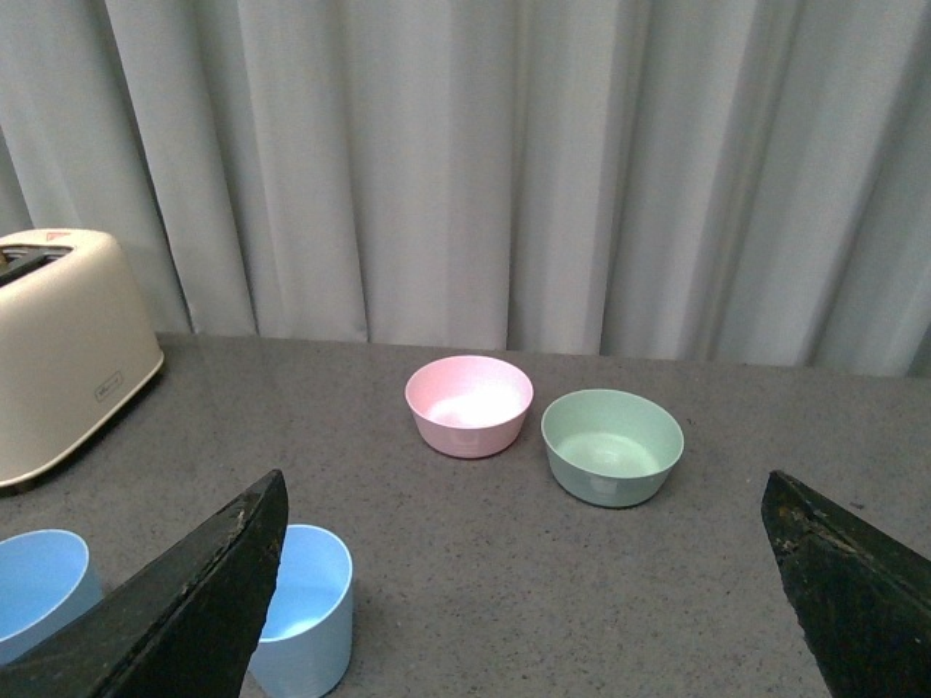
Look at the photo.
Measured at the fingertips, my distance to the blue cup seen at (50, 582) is 38.8 cm.
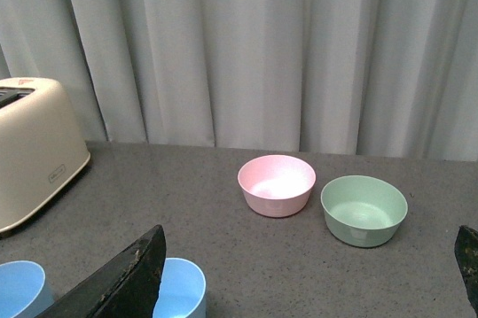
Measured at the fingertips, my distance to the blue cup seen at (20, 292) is 38.8 cm.
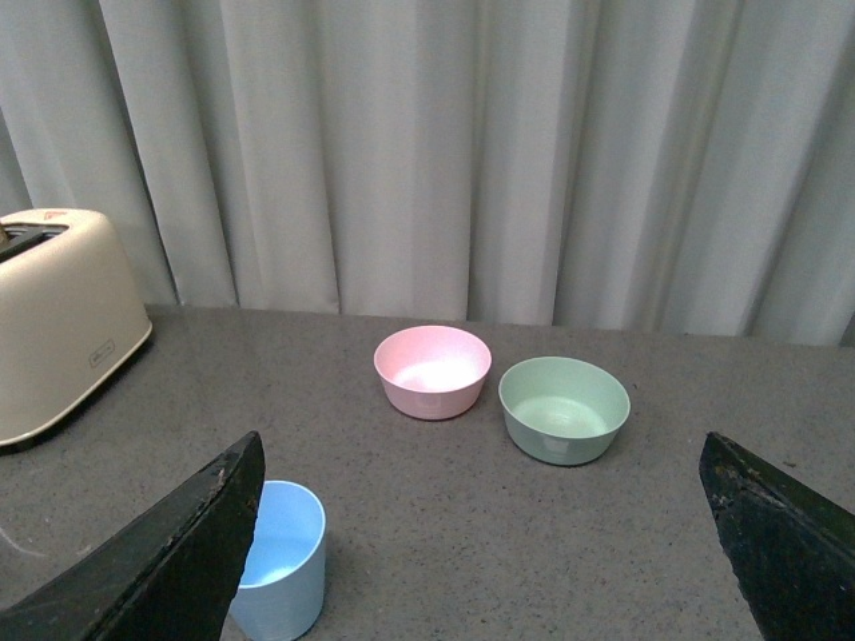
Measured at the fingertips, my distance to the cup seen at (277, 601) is 26.1 cm.
